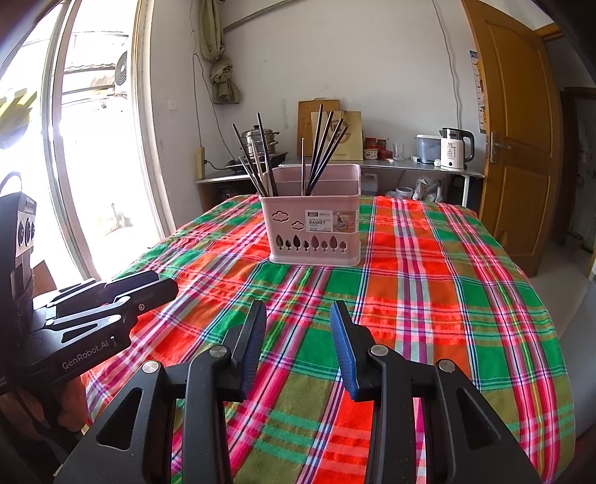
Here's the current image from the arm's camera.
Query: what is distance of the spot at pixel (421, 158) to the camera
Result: 122.7 centimeters
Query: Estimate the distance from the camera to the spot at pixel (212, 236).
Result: 48.2 centimeters
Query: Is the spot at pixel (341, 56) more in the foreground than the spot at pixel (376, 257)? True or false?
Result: false
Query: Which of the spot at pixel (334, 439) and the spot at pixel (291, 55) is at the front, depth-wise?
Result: the spot at pixel (334, 439)
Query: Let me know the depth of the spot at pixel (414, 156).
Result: 132.9 centimeters
